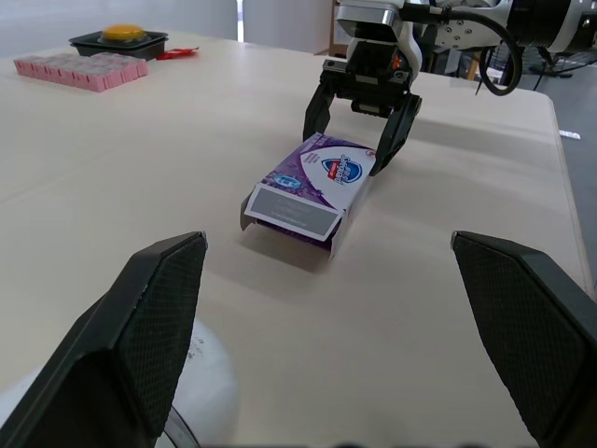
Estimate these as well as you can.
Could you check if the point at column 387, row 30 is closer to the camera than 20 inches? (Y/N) Y
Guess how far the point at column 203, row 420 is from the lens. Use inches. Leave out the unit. 4.8
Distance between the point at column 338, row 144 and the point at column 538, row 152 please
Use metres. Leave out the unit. 0.234
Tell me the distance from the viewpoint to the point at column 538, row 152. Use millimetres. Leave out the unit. 369
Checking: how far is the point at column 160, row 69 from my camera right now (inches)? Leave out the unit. 22.2
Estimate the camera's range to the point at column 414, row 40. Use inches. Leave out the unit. 11.5
